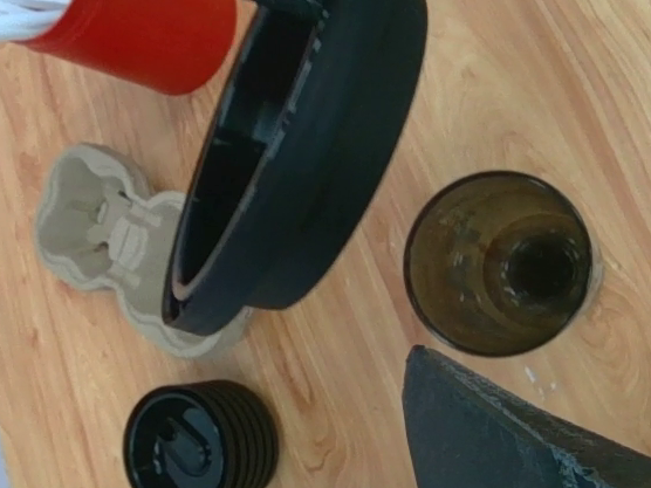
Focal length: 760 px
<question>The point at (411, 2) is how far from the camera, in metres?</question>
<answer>0.120 metres</answer>
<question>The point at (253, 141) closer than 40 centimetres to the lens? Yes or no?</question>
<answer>yes</answer>
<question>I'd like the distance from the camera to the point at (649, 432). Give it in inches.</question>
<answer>16.9 inches</answer>
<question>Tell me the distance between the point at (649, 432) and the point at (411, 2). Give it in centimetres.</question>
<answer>37.1 centimetres</answer>
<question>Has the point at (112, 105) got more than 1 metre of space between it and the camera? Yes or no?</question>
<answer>no</answer>
